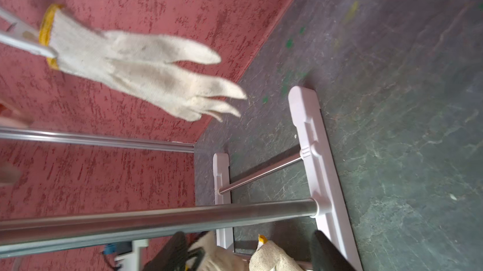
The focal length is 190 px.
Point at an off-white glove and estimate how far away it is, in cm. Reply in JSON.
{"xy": [128, 61], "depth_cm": 22.2}
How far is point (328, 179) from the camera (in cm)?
29.5
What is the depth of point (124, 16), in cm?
44.3
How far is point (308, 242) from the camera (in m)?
0.344
